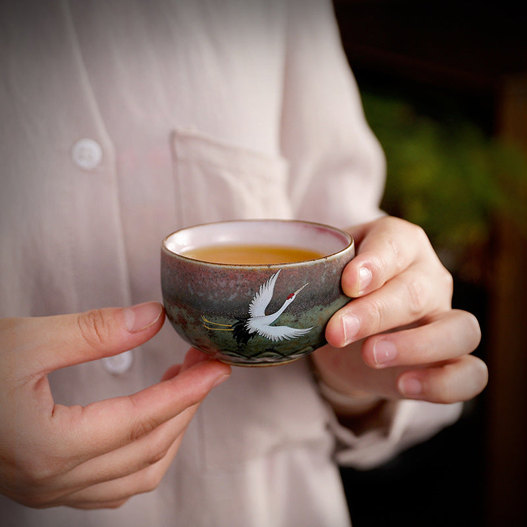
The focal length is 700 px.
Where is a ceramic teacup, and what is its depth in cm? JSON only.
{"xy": [254, 290], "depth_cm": 25.7}
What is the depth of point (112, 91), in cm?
34.8
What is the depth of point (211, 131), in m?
0.370
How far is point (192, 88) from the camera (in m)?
0.365
